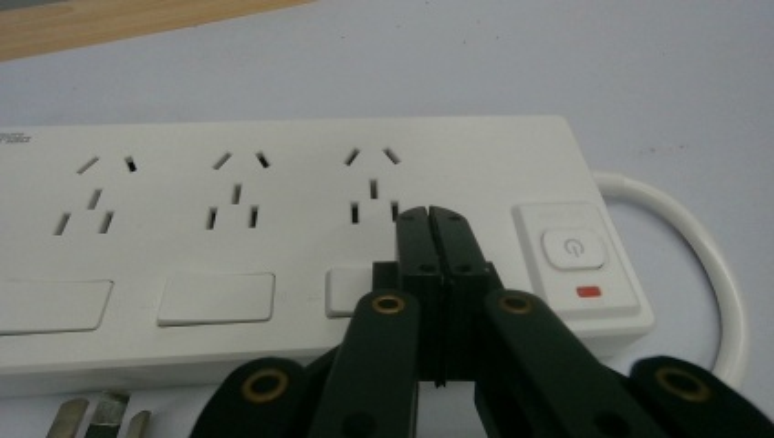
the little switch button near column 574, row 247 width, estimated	2 cm
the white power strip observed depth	12 cm
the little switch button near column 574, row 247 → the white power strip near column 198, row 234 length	11 cm
